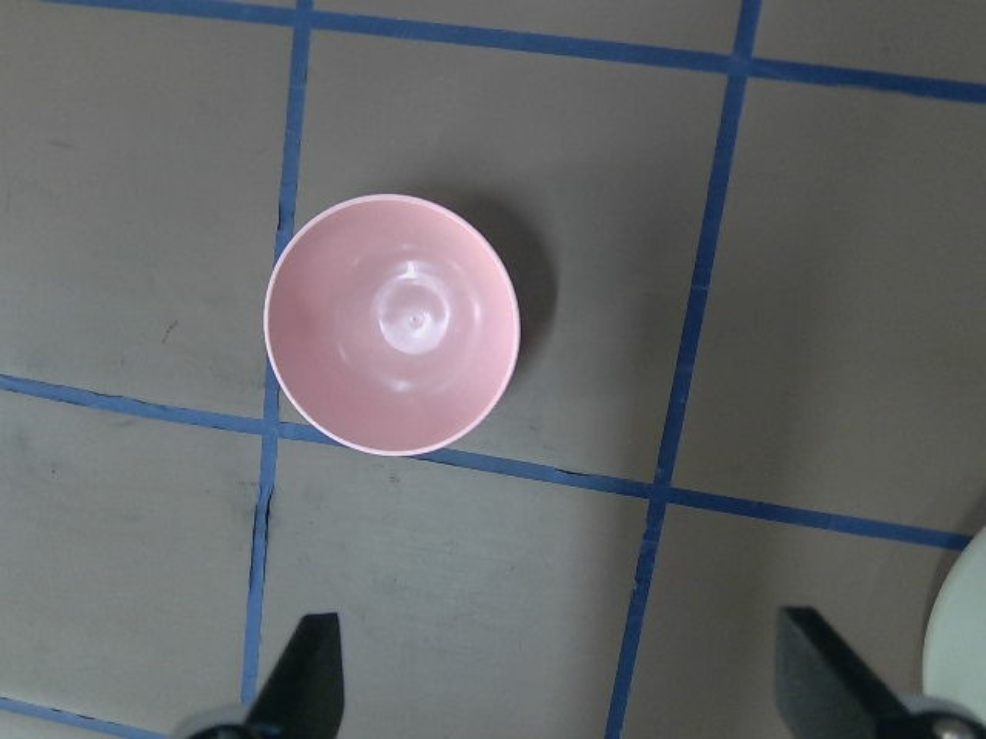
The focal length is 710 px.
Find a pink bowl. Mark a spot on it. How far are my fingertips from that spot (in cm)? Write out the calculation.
Where the fingertips would meet: at (552, 627), depth ≈ 16.0 cm
Pink bowl: at (392, 316), depth ≈ 41.5 cm
Ahead = object depth − fingertip depth = 41.5 − 16.0 = 25.5 cm
Right of the fingertips ≈ -7.4 cm
Down from the fingertips ≈ -8.9 cm
Straight-line distance = √(ahead² + right² + down²) = √(25.5² + (-7.4)² + (-8.9)²) = 28.0 cm
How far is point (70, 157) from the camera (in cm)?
43.0
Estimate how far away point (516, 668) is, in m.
0.451
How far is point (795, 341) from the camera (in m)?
0.395
